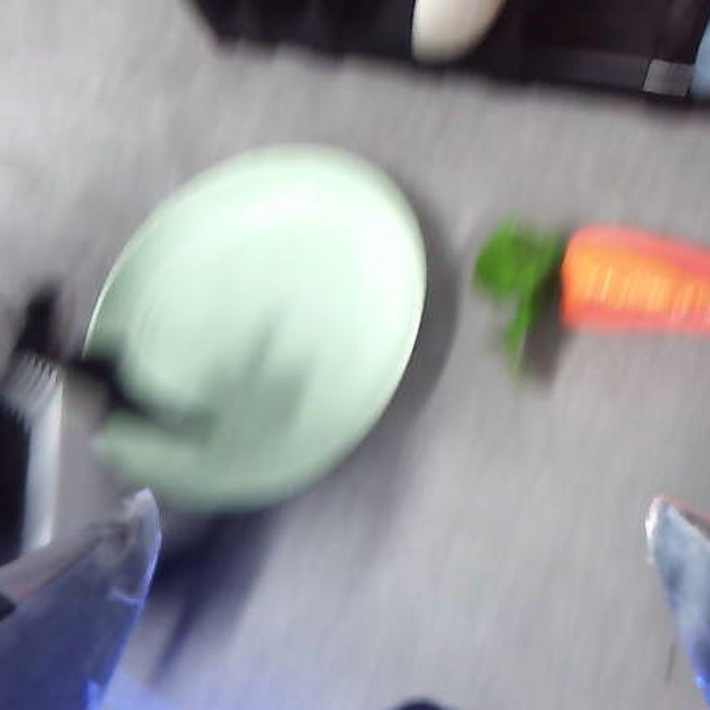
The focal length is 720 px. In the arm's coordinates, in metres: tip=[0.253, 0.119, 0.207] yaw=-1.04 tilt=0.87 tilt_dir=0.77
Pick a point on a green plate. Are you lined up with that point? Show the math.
Green plate: at (257, 314)
Spot straight below the gripper: (526, 644)
Offset right in the picture: about -0.143 m
Offset up in the picture: about 0.181 m
Picture right, in the arm's axes = (cos(yaw), sin(yaw)) = (cos(-1.04), sin(-1.04)) = (0.506, -0.862)
Picture up, in the arm's axes = (-sin(yaw), cos(yaw)) = (0.862, 0.506)
Move = offset right * picture right + offset up * picture up = -0.143 * (0.506, -0.862) + 0.181 * (0.862, 0.506) = (0.084, 0.215) m
Goal = tip + move = (0.253, 0.119) + (0.084, 0.215) = (0.337, 0.334) m
Distance to move = sqrt(0.084^2 + 0.215^2) = 0.231 m
Lined up (within 0.02 m)? 0.231 >= 0.02, so no
